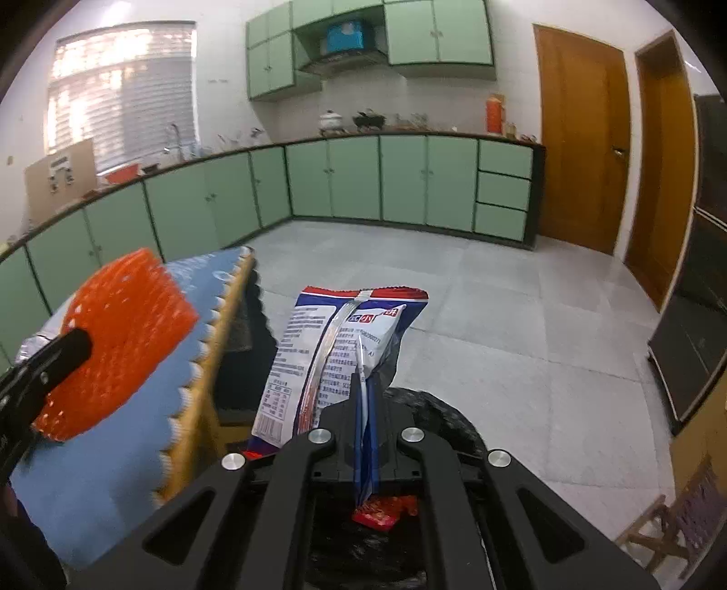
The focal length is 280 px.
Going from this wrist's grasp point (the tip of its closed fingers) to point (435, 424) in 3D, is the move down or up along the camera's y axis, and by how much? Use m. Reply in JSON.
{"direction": "down", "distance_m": 0.149}

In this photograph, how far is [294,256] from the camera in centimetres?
178.8

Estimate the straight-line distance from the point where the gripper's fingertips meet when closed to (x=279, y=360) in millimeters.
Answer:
54

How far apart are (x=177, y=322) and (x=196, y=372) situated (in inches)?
6.37

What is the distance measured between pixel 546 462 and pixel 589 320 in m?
0.87

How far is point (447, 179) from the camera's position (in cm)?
177.5

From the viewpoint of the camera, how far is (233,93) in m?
1.94

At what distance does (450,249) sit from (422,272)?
1.376 ft

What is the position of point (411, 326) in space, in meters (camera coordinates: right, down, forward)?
(0.193, 0.070, 1.111)

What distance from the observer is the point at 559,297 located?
48.37 inches

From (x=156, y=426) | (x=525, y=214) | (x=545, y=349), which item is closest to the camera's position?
(x=156, y=426)

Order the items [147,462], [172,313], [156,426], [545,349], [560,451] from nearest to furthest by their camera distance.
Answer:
[172,313], [147,462], [156,426], [560,451], [545,349]

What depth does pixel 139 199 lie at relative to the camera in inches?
47.01

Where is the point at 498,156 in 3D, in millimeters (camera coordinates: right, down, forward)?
(902, -1027, 1515)

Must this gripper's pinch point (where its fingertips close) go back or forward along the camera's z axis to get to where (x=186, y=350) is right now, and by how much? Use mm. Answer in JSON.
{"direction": "forward", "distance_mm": 132}

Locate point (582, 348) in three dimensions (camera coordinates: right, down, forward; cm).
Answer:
(92.0, 16.6, 90.4)

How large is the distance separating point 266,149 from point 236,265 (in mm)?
2124

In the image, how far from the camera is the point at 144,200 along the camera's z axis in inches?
48.30

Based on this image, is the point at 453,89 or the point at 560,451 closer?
the point at 560,451

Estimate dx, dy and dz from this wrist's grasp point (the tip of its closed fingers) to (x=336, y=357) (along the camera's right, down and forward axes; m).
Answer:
(-0.014, -0.013, 0.003)

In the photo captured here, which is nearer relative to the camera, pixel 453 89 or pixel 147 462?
pixel 147 462

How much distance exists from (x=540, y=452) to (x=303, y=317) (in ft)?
2.59

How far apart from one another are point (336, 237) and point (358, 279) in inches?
29.02

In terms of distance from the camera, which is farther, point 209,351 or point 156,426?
point 209,351

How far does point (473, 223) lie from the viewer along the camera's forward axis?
1.86m

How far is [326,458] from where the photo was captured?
71 millimetres

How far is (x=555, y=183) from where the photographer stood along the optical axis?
179.3cm
